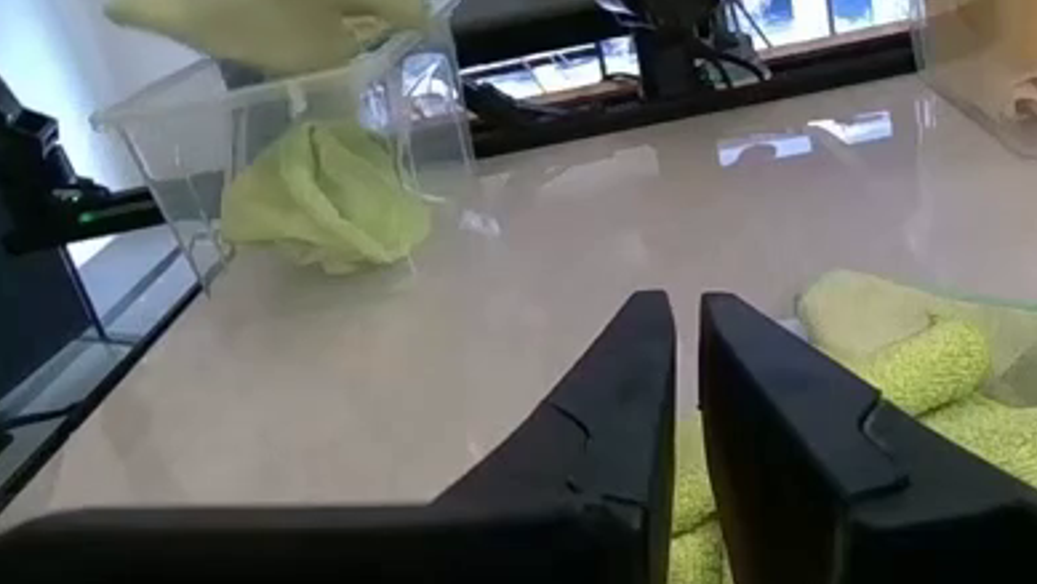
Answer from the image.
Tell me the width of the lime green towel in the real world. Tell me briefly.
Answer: About 12.4 centimeters across.
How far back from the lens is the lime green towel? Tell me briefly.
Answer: About 53.2 centimeters.
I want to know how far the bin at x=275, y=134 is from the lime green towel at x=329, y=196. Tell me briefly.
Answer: They're about 4.8 centimeters apart.
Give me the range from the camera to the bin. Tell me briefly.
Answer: It's roughly 52.0 centimeters from the lens.
